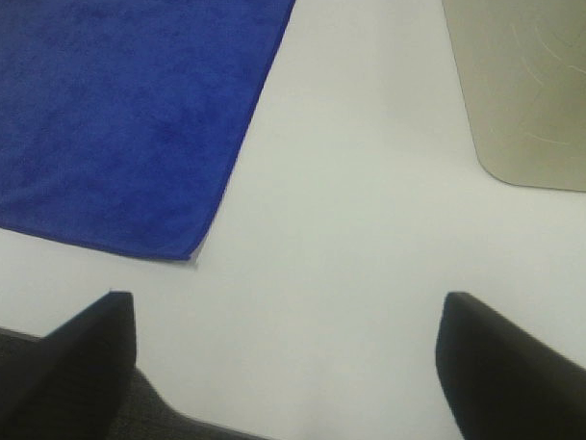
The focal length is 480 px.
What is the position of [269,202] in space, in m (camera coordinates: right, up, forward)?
(-0.018, 0.013, 0.368)

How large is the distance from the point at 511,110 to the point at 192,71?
0.874ft

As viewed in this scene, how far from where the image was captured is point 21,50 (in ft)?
1.416

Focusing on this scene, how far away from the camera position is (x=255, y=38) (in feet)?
1.510

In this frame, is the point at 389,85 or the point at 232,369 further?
the point at 389,85

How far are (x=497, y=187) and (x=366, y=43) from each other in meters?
0.194

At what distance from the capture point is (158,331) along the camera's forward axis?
0.313m

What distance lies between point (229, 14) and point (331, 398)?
37.0cm

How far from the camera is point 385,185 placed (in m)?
0.383

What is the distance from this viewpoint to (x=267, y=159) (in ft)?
1.278

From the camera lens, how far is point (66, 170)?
369mm

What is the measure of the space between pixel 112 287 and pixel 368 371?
17.7 cm

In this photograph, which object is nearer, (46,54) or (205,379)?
(205,379)

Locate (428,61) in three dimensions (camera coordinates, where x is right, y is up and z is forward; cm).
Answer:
(13.1, 15.4, 46.4)

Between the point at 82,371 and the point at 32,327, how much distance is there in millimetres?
255

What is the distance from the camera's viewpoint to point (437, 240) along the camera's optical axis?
0.359 m

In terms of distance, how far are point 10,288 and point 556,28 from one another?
369mm

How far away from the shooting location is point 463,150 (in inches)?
15.95

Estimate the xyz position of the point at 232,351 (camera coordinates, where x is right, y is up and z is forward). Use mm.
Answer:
(-38, -83, 309)

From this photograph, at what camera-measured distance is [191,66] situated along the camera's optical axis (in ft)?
1.424
